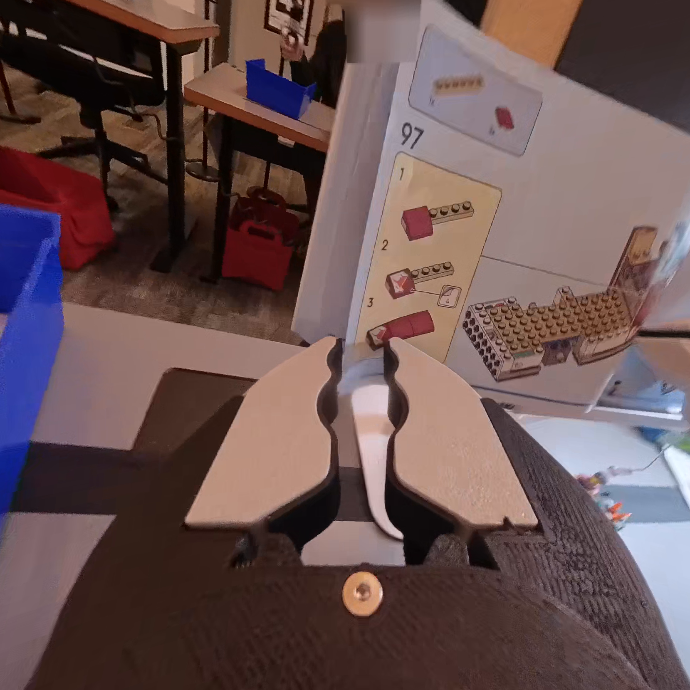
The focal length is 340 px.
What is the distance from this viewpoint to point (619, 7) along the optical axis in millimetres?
122

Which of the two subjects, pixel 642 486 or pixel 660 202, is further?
pixel 642 486

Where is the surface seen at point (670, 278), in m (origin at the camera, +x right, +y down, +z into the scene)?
(0.166, -0.033, 0.163)

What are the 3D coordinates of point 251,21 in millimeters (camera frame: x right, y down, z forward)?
(-1102, -3877, 4382)

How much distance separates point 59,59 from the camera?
1.573 meters

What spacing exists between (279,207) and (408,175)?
186.3cm

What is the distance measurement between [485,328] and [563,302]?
0.041 meters

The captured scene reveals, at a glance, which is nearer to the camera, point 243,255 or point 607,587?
point 607,587

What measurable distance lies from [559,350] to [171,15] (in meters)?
1.719

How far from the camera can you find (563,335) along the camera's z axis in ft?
0.527

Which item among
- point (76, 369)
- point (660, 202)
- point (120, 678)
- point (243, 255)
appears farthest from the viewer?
point (243, 255)

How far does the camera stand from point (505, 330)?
0.153 metres

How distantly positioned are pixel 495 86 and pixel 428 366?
98 mm

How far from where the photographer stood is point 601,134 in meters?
0.129

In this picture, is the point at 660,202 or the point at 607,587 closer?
the point at 607,587

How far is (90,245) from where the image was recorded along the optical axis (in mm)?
1459

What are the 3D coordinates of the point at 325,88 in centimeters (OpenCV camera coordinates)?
(-8.5, -124.1, 172.6)

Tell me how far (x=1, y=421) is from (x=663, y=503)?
0.656 meters

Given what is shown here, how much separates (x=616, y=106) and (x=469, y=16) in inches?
34.09

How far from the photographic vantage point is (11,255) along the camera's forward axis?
270 millimetres

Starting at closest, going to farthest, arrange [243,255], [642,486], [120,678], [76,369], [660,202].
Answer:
1. [120,678]
2. [660,202]
3. [76,369]
4. [642,486]
5. [243,255]

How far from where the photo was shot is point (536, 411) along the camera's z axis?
178 millimetres

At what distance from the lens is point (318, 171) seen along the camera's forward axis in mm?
1357
